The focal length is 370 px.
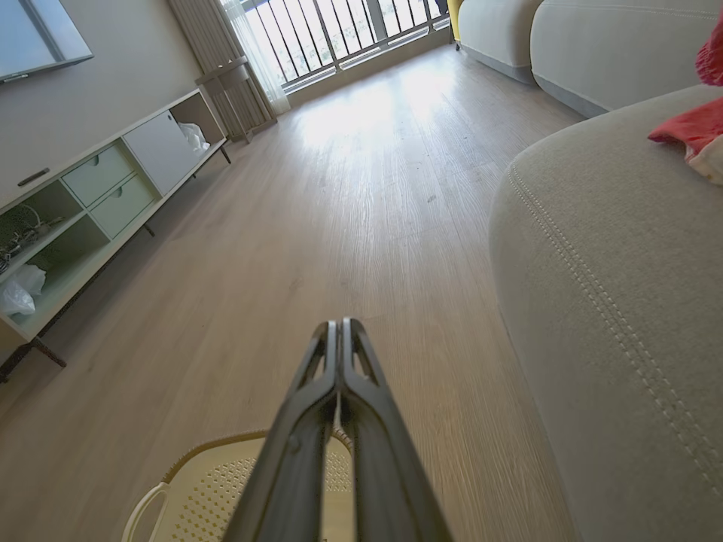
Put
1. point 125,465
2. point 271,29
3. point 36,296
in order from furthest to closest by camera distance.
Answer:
1. point 271,29
2. point 36,296
3. point 125,465

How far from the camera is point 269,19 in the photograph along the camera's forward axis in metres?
3.147

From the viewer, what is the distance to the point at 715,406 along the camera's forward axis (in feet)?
0.597

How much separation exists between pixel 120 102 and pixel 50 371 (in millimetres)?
1689

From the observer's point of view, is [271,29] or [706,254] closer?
[706,254]

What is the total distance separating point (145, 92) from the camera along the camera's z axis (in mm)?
2360

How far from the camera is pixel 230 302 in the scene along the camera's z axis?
1.110 meters

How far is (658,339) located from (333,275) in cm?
84.6

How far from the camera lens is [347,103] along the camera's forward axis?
2.701 m

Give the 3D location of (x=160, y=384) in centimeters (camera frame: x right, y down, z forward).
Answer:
(-51.8, 29.3, 92.7)

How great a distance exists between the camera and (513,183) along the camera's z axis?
0.434 meters

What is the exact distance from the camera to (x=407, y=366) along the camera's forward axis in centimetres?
69.4

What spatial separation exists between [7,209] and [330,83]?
2.784 meters

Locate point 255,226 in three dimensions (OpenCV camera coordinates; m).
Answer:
(-0.438, -0.183, 1.524)

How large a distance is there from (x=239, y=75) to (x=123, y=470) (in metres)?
2.939

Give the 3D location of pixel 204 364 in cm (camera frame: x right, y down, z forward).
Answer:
(-39.8, 23.9, 92.5)

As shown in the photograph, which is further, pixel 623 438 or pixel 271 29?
pixel 271 29

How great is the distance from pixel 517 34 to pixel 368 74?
81.47 inches

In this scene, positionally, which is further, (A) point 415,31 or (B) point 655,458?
(A) point 415,31

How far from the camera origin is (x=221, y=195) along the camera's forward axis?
2058 millimetres

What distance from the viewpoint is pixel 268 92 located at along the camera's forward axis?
319.3cm

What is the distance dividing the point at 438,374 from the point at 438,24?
10.898 feet

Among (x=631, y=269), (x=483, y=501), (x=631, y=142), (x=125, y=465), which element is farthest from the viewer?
(x=125, y=465)
